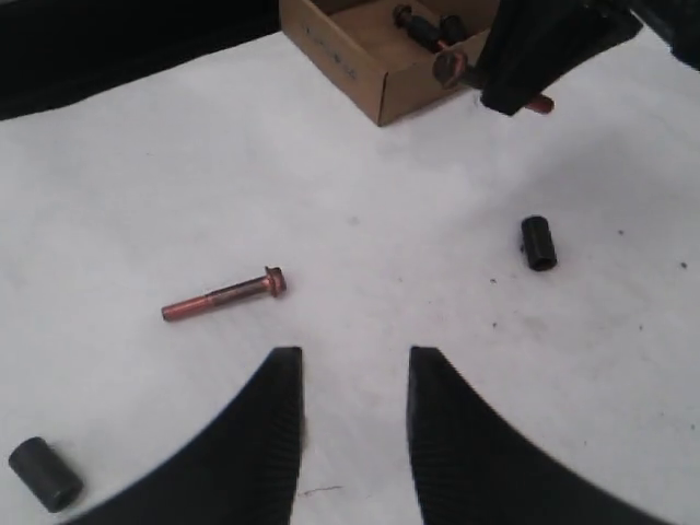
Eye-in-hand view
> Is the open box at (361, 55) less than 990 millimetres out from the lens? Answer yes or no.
Yes.
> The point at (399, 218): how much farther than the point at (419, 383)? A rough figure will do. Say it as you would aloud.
Two hundred seventy-eight millimetres.
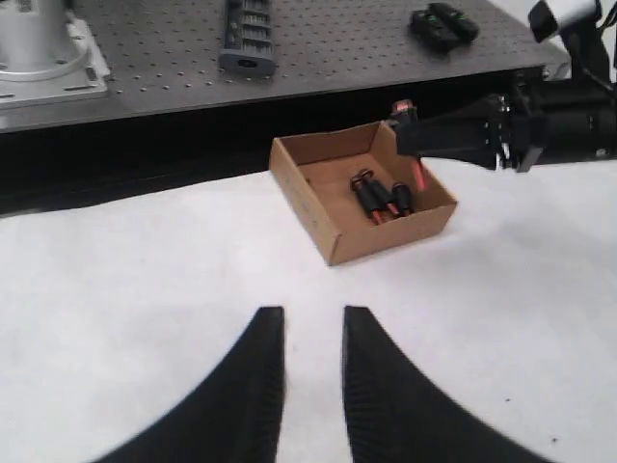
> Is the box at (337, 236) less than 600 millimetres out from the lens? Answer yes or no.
Yes.
